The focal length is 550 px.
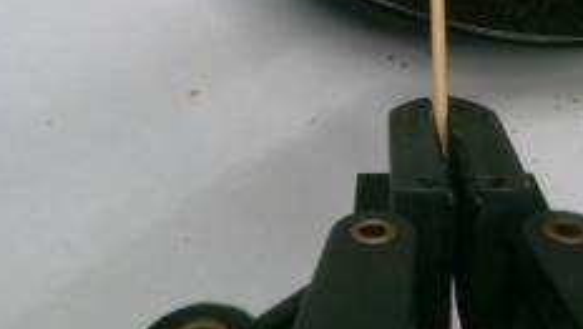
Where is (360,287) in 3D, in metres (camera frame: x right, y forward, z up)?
(0.008, 0.062, -0.014)

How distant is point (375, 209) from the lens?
3.27 inches

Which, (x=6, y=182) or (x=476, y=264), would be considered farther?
(x=6, y=182)

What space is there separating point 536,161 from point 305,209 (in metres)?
0.065

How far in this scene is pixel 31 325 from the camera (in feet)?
0.434

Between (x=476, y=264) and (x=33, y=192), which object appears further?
(x=33, y=192)

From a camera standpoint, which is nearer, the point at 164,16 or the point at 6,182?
the point at 6,182

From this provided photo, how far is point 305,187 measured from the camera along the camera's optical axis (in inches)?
5.66

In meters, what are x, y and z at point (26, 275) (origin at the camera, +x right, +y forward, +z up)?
(-0.059, 0.137, -0.024)

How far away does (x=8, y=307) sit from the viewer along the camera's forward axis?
13.4 cm

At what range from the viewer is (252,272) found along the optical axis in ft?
0.441

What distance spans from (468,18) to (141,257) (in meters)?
0.102

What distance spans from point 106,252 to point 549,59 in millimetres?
136

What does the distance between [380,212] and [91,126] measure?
10.3cm

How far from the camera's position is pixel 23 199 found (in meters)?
0.146

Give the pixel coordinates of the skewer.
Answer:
[433,26]

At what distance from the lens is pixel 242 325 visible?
6.2cm

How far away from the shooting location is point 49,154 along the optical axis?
0.152 metres
